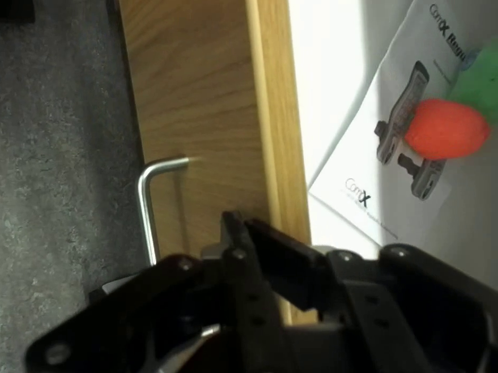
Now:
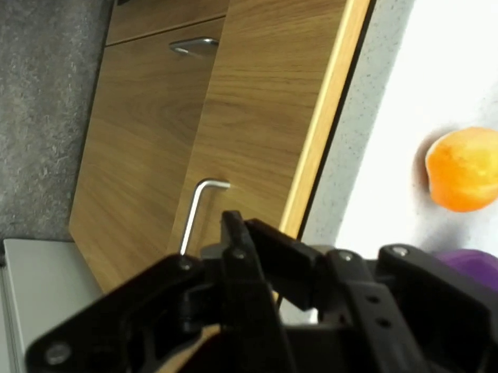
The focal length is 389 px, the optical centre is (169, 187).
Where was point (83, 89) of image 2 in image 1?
[121, 111]
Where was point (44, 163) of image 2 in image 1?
[112, 197]
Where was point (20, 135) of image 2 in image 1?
[81, 179]
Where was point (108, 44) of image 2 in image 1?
[129, 57]
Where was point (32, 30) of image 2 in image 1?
[54, 73]
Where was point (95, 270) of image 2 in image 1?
hidden
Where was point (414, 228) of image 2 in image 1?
out of view
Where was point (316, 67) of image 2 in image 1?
out of view
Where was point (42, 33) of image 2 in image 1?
[64, 72]
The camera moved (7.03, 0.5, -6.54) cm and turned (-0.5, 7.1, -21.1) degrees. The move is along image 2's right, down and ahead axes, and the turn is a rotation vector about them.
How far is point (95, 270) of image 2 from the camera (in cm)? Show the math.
Match in image 1: hidden, so can't triangulate
Depth ≈ 75.1 cm
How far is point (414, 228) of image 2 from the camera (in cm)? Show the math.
Match in image 1: out of view, so can't triangulate
Depth ≈ 28.2 cm
